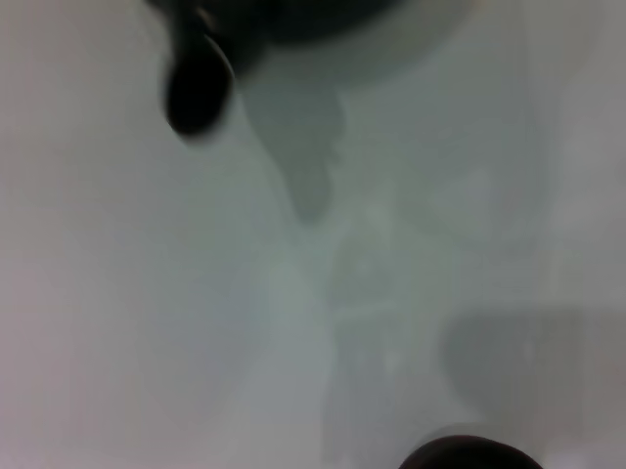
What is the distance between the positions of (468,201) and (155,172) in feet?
0.358

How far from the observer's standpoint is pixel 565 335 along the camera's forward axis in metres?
0.209

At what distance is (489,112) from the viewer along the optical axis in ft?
0.710

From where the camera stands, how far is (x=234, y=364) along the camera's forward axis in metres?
0.194

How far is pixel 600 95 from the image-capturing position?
22.2cm

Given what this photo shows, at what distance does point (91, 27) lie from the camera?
203 millimetres

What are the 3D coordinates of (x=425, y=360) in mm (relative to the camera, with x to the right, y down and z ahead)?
(36, 42, 201)

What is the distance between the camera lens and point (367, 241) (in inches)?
8.08

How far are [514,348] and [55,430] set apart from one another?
15.2cm

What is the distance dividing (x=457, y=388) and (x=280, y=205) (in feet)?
0.283

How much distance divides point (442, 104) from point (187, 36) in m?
0.093

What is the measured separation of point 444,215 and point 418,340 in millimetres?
45

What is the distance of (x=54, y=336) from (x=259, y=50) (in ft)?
0.386

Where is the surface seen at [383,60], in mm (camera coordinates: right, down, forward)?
(23, -63, 214)

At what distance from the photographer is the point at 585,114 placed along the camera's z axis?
0.724ft

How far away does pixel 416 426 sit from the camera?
19.8cm

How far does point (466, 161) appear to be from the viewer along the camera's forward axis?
21.3cm

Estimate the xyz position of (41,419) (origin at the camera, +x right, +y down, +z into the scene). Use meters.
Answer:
(-0.086, 0.057, 0.185)
